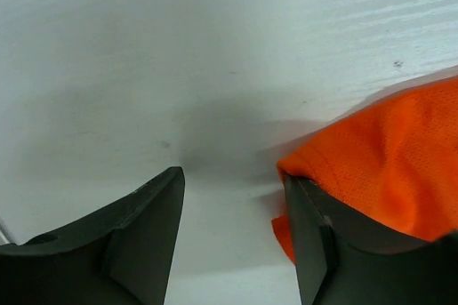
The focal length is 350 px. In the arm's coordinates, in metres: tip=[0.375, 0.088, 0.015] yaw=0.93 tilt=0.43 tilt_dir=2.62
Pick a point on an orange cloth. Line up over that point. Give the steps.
Orange cloth: pixel (434, 161)
Going straight down, the gripper lands at: (233, 169)
Offset right in the picture: about 0.081 m
Offset up in the picture: about 0.012 m
Picture right, in the arm's axes = (cos(yaw), sin(yaw)) = (cos(0.93), sin(0.93)) = (0.598, 0.802)
Picture up, in the arm's axes = (-sin(yaw), cos(yaw)) = (-0.802, 0.598)
Move = offset right * picture right + offset up * picture up = 0.081 * (0.598, 0.802) + 0.012 * (-0.802, 0.598) = (0.039, 0.072) m
Target = tip + move = (0.375, 0.088) + (0.039, 0.072) = (0.414, 0.160) m
Distance to move = sqrt(0.039^2 + 0.072^2) = 0.082 m
Already lined up (within 0.02 m)? 0.082 >= 0.02, so no
